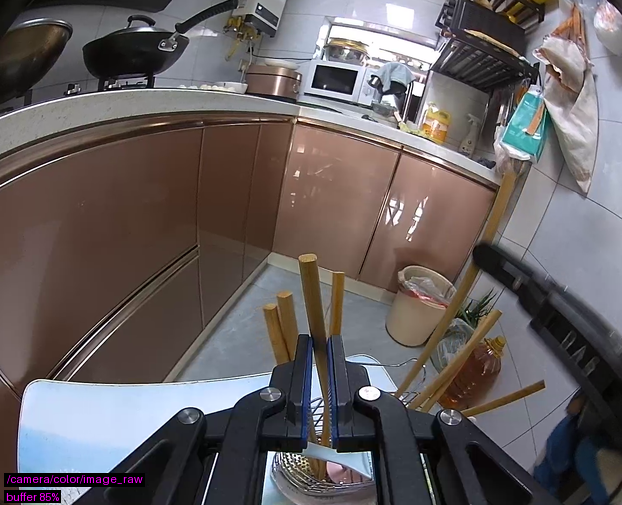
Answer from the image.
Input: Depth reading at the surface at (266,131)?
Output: 793 millimetres.
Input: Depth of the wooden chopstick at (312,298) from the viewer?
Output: 108 millimetres.
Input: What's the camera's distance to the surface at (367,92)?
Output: 1260 millimetres.
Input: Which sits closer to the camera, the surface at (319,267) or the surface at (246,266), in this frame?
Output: The surface at (246,266).
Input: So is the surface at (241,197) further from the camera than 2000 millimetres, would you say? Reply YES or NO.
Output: NO.
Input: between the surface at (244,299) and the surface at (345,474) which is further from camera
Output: The surface at (244,299).
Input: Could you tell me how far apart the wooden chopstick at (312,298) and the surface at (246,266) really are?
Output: 970 millimetres.
